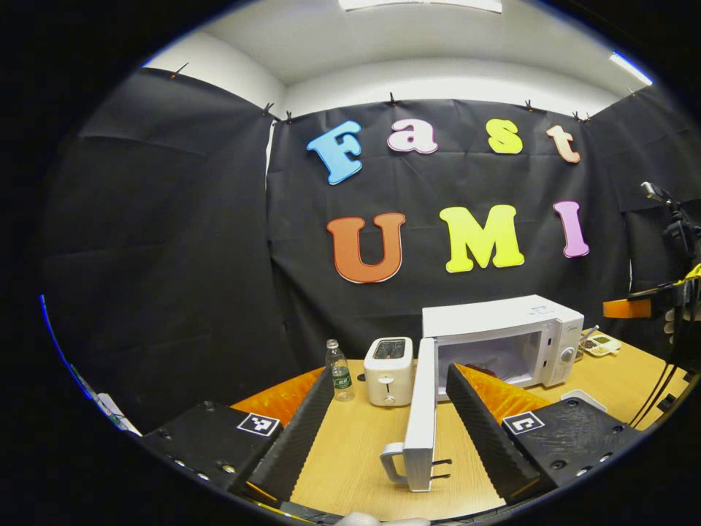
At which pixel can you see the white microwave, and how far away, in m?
(503,332), 0.379 m

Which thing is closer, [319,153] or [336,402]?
[336,402]

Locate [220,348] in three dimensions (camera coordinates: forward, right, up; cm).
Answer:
(65.8, -46.0, -31.6)

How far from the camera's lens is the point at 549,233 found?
27.43 inches

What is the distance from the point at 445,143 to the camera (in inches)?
32.09

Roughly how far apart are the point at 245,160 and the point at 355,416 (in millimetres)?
1040

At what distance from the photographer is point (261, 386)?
728 mm

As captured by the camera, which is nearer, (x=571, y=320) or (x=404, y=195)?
(x=571, y=320)

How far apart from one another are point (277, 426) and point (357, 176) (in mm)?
939

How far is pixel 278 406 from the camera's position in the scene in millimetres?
92

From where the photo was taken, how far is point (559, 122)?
62.5 centimetres

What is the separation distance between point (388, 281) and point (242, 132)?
942 mm

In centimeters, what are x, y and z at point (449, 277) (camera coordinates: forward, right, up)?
(80.7, 36.5, -6.1)

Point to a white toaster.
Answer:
(388,369)

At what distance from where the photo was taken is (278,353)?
81.8 cm

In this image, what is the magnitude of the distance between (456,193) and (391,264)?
1.346 ft

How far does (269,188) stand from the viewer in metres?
0.918

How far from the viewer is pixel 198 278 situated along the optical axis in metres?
0.650

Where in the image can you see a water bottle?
(339, 369)

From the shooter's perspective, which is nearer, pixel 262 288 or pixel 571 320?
pixel 571 320
